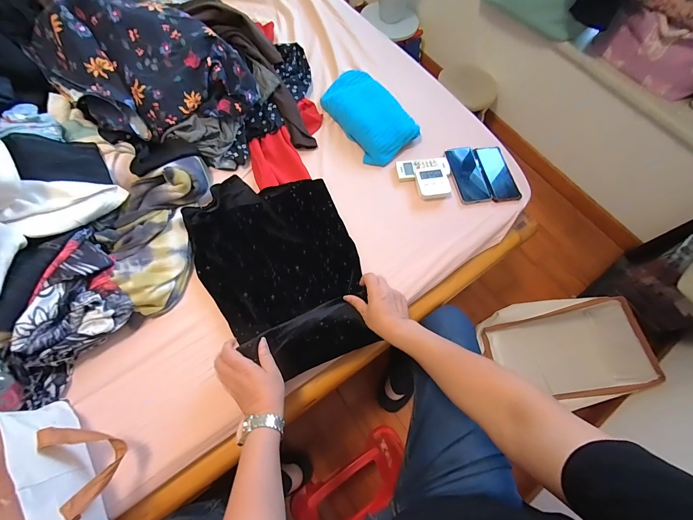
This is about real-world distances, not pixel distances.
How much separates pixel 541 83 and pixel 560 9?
1.052 ft

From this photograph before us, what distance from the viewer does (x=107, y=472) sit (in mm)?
457

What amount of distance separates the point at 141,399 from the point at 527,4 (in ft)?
5.38

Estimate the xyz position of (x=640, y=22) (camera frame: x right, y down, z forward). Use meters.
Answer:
(0.909, -0.735, 0.956)

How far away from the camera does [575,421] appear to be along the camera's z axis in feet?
1.10

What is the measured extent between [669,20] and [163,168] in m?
1.44

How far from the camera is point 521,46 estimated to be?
1.27 m

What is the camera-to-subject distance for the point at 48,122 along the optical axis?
65.1 centimetres

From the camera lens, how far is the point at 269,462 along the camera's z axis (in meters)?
0.42

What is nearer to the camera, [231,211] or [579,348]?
[231,211]

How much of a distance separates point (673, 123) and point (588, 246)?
1.687 ft

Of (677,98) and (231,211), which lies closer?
(231,211)

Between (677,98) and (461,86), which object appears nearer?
(677,98)

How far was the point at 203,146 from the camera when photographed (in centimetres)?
72.6

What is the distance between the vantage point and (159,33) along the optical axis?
679mm

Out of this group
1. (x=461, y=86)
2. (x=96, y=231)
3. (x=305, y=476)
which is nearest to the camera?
(x=96, y=231)

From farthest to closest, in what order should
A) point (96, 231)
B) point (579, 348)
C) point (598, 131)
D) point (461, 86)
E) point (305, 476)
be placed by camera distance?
1. point (461, 86)
2. point (598, 131)
3. point (579, 348)
4. point (305, 476)
5. point (96, 231)

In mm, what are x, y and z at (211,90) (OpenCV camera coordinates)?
(-309, -388, 707)

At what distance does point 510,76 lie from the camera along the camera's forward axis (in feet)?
4.64

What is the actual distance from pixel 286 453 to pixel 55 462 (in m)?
0.63

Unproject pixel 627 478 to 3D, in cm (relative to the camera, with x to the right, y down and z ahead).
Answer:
(23.9, 18.6, 26.3)

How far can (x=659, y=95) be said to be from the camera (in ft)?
3.31

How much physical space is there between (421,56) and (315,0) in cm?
76.3
